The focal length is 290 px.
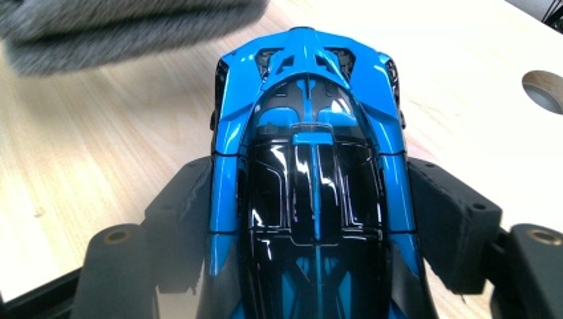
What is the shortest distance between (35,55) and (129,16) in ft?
0.17

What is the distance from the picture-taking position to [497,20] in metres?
0.29

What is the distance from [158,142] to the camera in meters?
0.20

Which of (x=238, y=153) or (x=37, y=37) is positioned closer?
(x=238, y=153)

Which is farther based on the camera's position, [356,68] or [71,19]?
[71,19]

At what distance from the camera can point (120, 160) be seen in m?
0.19

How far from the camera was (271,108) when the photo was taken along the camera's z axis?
8.6 cm

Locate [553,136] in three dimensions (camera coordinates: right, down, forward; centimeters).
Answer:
(21.1, -1.8, 22.2)

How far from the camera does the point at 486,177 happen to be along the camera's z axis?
0.658ft

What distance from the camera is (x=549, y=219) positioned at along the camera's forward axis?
189 millimetres

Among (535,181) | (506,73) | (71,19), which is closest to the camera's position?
(71,19)

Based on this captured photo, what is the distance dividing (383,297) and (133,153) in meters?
0.17

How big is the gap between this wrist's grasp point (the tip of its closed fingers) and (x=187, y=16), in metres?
0.12

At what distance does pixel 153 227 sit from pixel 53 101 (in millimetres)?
206

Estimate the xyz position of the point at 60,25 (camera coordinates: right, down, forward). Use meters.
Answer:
(-0.109, -0.066, 0.141)

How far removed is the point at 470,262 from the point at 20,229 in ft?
0.71

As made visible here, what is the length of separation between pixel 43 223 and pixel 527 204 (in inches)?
12.02

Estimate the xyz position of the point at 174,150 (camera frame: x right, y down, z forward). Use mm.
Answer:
(-71, -5, 193)

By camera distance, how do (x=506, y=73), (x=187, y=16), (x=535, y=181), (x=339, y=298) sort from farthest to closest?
(x=506, y=73) → (x=535, y=181) → (x=187, y=16) → (x=339, y=298)

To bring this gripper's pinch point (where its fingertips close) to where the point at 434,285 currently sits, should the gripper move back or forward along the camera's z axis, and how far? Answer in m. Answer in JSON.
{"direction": "forward", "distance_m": 0.052}

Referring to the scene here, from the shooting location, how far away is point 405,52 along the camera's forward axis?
255 mm

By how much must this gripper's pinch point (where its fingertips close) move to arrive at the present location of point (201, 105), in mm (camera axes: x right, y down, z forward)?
(-68, -46, 100)

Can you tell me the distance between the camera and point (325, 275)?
72 millimetres

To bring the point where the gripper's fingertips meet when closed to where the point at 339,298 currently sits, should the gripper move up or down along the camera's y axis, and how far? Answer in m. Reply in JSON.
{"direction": "down", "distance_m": 0.028}

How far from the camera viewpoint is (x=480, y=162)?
8.11 inches

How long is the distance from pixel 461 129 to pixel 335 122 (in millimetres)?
183

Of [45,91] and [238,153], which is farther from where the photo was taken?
[45,91]
